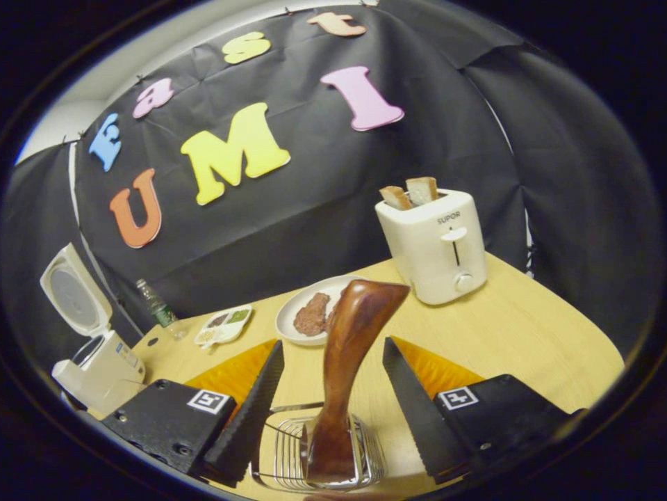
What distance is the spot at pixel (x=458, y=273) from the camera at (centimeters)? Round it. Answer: 28 cm
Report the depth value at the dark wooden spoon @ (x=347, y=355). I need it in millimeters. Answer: 90 mm
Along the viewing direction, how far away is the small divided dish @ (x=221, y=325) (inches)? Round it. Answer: 19 in
